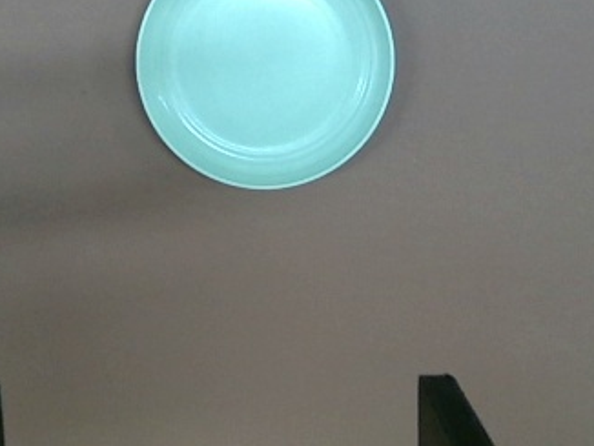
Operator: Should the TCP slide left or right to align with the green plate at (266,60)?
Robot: right
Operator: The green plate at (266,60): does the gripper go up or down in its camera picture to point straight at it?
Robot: up
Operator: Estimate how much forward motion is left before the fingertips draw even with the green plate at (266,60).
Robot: about 40.1 cm
